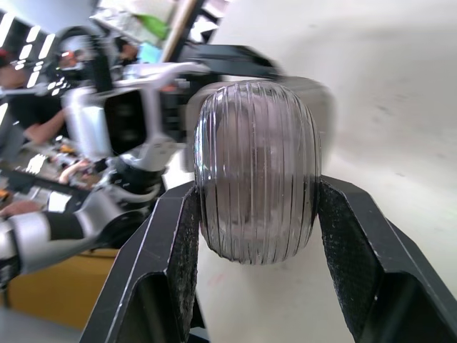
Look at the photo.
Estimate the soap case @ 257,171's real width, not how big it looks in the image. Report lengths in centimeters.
Close to 4.1 centimeters.
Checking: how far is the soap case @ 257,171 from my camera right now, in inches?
It's roughly 3.3 inches from the lens.
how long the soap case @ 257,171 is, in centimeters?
around 6.2 centimeters
